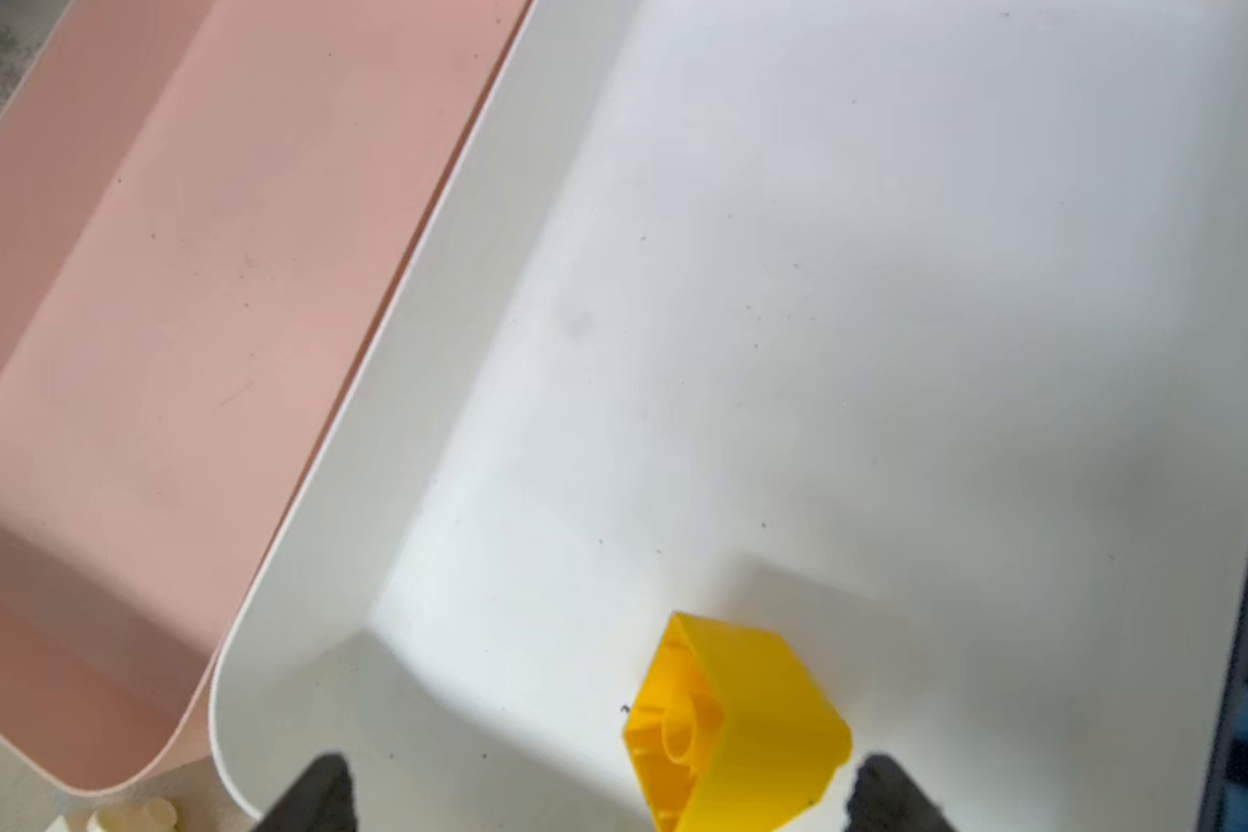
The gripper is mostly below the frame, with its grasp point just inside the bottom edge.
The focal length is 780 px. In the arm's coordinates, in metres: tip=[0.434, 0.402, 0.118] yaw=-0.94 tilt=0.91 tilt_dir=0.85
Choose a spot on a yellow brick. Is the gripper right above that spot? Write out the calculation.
Yellow brick: at (730, 737)
Where the gripper would land: (686, 791)
Gap right in the image ≈ 0.010 m
Gap up in the image ≈ 0.009 m
Image right, in the arm's axes = (cos(yaw), sin(yaw)) = (cos(-0.94), sin(-0.94)) = (0.590, -0.808)
Image up, in the arm's axes = (-sin(yaw), cos(yaw)) = (0.808, 0.590)
Move = gap right × image right + gap up × image up = 0.010 × (0.590, -0.808) + 0.009 × (0.808, 0.590) = (0.013, -0.003) m
Goal = tip + move = (0.434, 0.402) + (0.013, -0.003) = (0.447, 0.399) m
Length of the move = √(0.013² + (-0.003)²) = 0.013 m
Lined up (within 0.02 m)? 0.013 < 0.02, so yes
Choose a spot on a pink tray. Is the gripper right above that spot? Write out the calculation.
Pink tray: at (232, 238)
Where the gripper would land: (686, 791)
Gap right in the image ≈ -0.159 m
Gap up in the image ≈ 0.163 m
Image right, in the arm's axes = (cos(yaw), sin(yaw)) = (cos(-0.94), sin(-0.94)) = (0.590, -0.808)
Image up, in the arm's axes = (-sin(yaw), cos(yaw)) = (0.808, 0.590)
Move = gap right × image right + gap up × image up = -0.159 × (0.590, -0.808) + 0.163 × (0.808, 0.590) = (0.038, 0.225) m
Goal = tip + move = (0.434, 0.402) + (0.038, 0.225) = (0.472, 0.627) m
Length of the move = √(0.038² + 0.225²) = 0.228 m
Lined up (within 0.02 m)? 0.228 ≥ 0.02, so no
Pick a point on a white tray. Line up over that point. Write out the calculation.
White tray: at (882, 238)
Where the gripper would land: (686, 791)
Gap right in the image ≈ 0.056 m
Gap up in the image ≈ 0.124 m
Image right, in the arm's axes = (cos(yaw), sin(yaw)) = (cos(-0.94), sin(-0.94)) = (0.590, -0.808)
Image up, in the arm's axes = (-sin(yaw), cos(yaw)) = (0.808, 0.590)
Move = gap right × image right + gap up × image up = 0.056 × (0.590, -0.808) + 0.124 × (0.808, 0.590) = (0.133, 0.028) m
Goal = tip + move = (0.434, 0.402) + (0.133, 0.028) = (0.567, 0.430) m
Length of the move = √(0.133² + 0.028²) = 0.136 m
Lined up before moving (within 0.02 m)? 0.136 ≥ 0.02, so no
